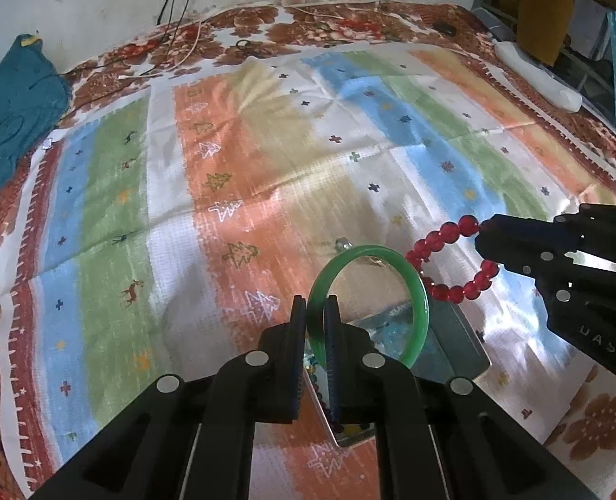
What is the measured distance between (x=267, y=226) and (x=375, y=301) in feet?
0.499

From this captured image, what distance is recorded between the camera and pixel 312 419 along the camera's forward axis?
226mm

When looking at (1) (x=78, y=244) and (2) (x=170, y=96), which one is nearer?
(1) (x=78, y=244)

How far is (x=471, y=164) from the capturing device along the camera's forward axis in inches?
15.89

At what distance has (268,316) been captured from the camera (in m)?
0.280

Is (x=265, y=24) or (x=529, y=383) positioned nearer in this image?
(x=529, y=383)

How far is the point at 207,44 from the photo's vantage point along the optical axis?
24.03 inches

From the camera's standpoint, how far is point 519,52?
2.095ft

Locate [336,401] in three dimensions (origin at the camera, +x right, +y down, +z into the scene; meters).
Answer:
(0.008, 0.041, 0.068)

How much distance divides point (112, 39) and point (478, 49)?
129.1 centimetres

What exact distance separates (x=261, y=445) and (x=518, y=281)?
351mm

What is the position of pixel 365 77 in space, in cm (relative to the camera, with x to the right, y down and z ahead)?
(12.4, -37.6, 53.1)

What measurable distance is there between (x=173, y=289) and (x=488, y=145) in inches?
22.33

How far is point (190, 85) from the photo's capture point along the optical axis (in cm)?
50.9

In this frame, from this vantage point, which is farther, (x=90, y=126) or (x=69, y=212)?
(x=90, y=126)

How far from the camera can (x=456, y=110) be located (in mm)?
494

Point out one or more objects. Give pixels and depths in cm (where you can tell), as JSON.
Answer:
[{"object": "red bracelet", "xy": [437, 246]}, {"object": "green bangle", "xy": [420, 297]}, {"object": "open metal jewelry box", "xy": [462, 339], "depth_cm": 21.2}, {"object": "floral bedspread", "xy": [346, 24], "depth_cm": 68.4}, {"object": "teal garment", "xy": [8, 117]}, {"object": "striped multicolour cloth", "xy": [263, 172], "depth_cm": 37.8}]

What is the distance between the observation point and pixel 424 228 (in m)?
0.334
